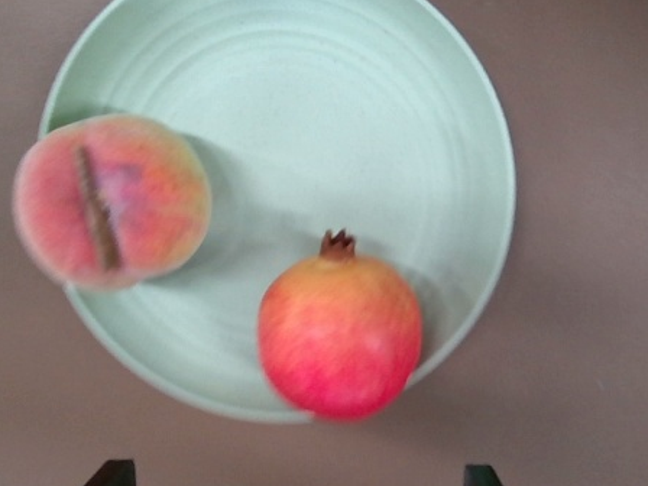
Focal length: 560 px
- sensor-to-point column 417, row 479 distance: 33.0cm
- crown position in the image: column 337, row 248
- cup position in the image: not in the image
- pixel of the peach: column 110, row 201
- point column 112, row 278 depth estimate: 24.1cm
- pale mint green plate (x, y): column 310, row 83
